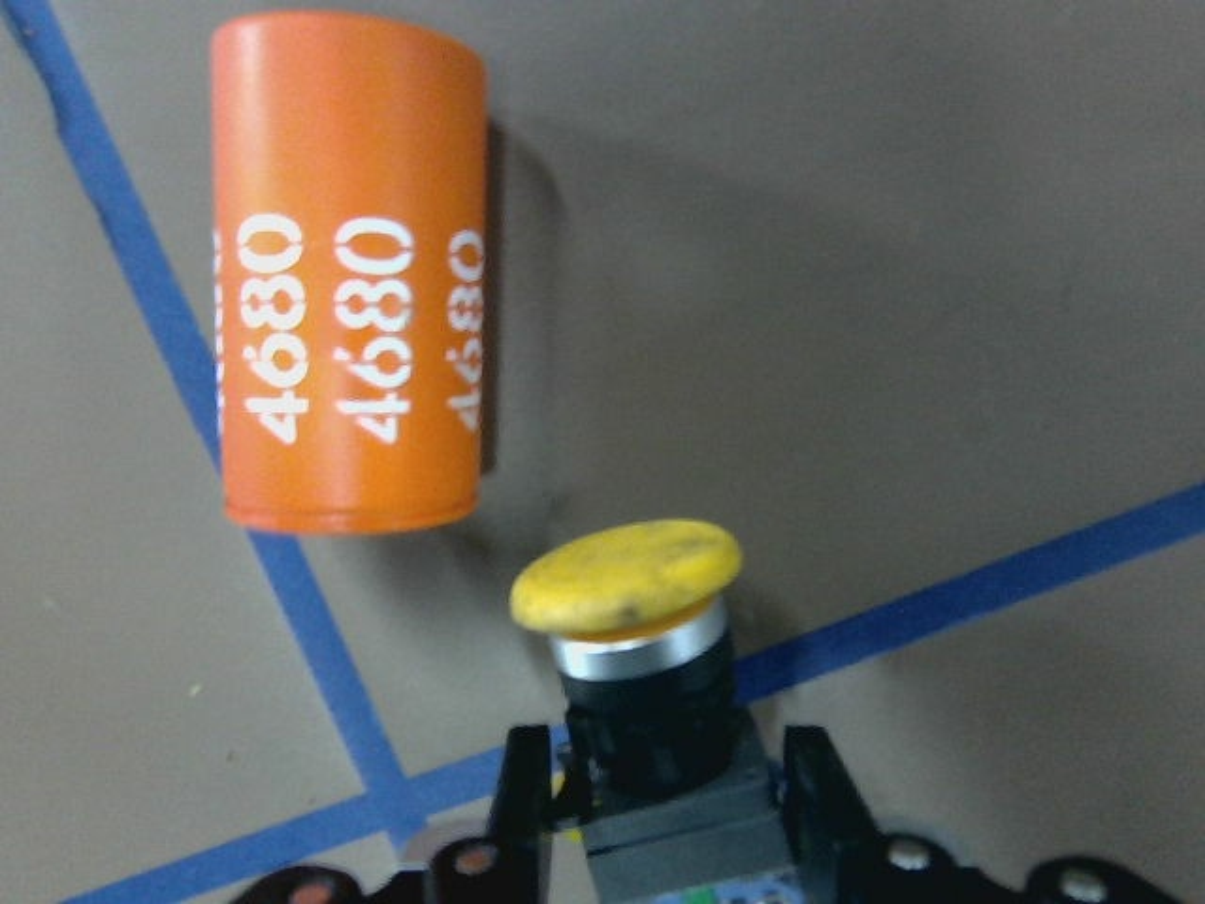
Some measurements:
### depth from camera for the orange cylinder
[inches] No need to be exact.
6 inches

